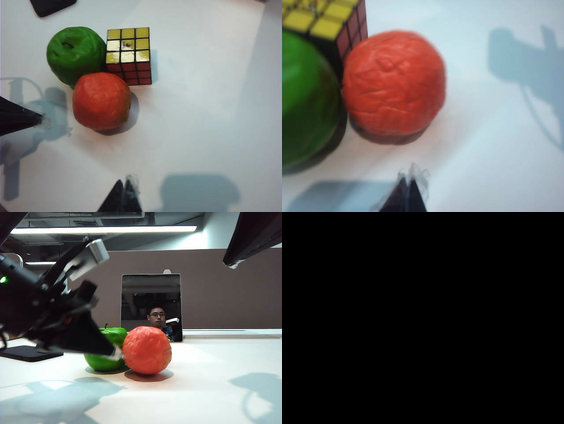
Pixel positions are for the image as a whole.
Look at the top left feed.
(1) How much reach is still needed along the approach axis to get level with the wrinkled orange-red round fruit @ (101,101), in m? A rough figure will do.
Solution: 0.12 meters
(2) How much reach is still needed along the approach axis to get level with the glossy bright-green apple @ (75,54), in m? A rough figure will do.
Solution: 0.18 meters
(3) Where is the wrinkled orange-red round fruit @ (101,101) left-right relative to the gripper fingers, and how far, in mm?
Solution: 39 millimeters to the left
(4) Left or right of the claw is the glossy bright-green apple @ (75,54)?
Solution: left
